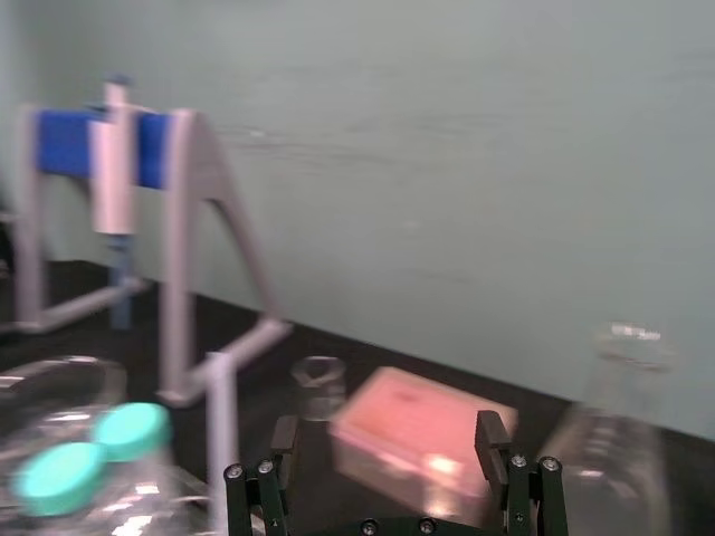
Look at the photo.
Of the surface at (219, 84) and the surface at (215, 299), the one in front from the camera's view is the surface at (215, 299).
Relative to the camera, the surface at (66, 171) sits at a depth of twenty inches.
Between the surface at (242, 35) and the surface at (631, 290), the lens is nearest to the surface at (631, 290).
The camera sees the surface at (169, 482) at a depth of ten inches.
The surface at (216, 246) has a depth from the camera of thirty-nine inches.
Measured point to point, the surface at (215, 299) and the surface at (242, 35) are eighteen inches apart.
